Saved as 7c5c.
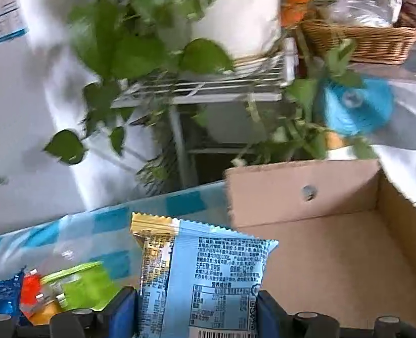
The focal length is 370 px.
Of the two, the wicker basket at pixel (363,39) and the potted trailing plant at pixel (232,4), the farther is the wicker basket.
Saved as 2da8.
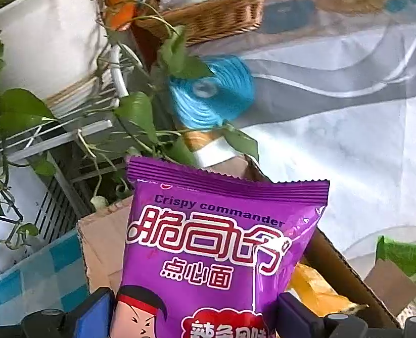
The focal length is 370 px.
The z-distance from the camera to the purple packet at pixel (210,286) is 4.7 inches.
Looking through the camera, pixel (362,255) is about 23.3 inches away.
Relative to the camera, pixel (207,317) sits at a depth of 4.6 inches.
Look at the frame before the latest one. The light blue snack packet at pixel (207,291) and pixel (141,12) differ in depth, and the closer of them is the light blue snack packet at pixel (207,291).
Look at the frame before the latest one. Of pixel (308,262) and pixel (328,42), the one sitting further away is pixel (328,42).
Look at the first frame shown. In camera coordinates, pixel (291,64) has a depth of 18.0 inches.
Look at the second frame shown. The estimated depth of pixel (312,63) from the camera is 16.7 inches.
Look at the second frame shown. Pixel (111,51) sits 16.3 inches from the camera.
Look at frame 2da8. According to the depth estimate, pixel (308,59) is 16.5 inches from the camera.
